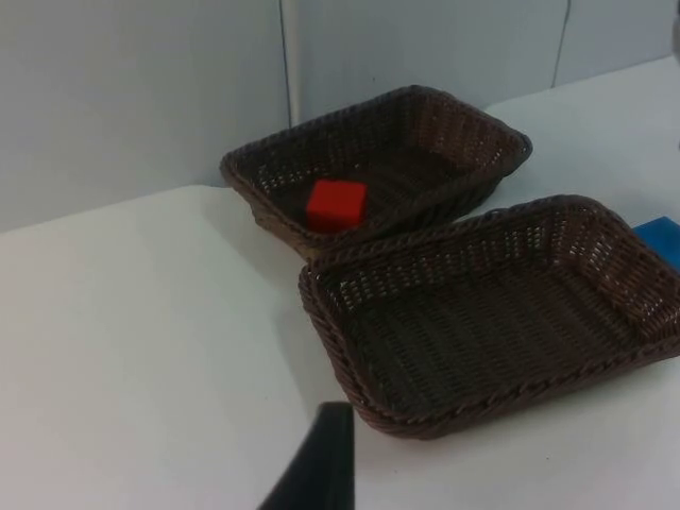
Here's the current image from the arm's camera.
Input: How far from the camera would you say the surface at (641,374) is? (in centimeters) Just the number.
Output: 53
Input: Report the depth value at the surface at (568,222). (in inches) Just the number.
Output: 24
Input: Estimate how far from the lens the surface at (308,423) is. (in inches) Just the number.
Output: 20
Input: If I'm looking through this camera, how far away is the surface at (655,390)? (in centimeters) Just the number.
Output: 52
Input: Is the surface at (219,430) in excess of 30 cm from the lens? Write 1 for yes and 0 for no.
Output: 1
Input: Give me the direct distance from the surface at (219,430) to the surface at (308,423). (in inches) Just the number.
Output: 3
